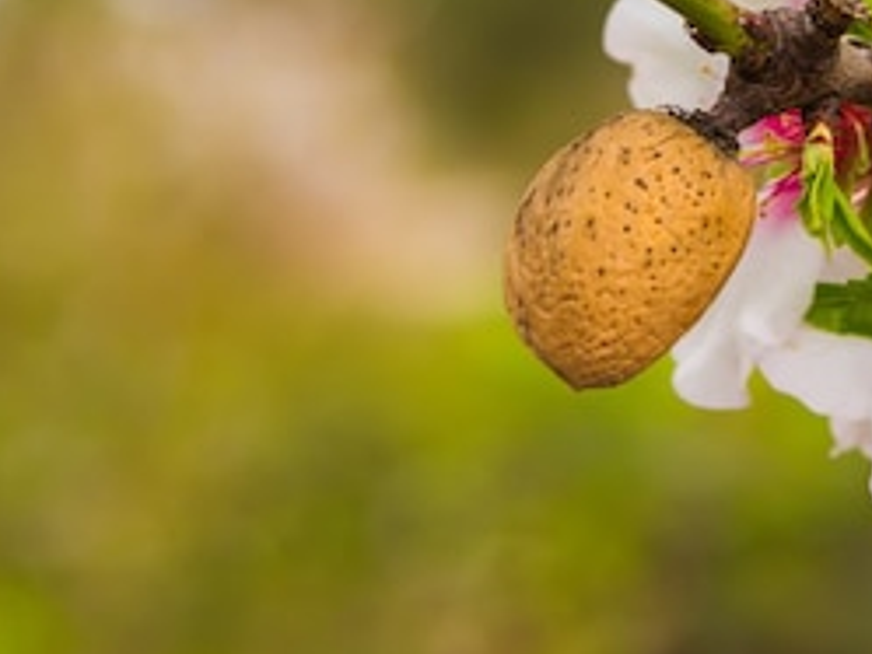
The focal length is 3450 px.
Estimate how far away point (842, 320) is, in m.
0.358
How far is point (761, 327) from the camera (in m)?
0.355
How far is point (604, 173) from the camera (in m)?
0.328
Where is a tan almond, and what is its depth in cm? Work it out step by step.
Pixel: (625, 246)
Edge pixels: (544, 361), (702, 134)
Span in pixels = √((702 - 544)² + (361 - 134)²) = 277 px
True span ≈ 2.6 cm
Depth = focal length × true span / span in pixels = 3450 × 2.6 / 277 = 32.4 cm
